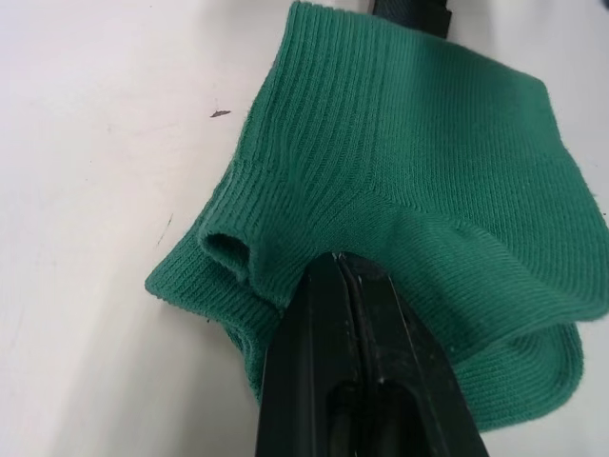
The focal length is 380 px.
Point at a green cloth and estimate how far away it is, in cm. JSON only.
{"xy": [394, 147], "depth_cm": 11.0}
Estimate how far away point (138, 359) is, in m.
0.100
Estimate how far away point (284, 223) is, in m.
0.089
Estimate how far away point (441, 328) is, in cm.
8.0
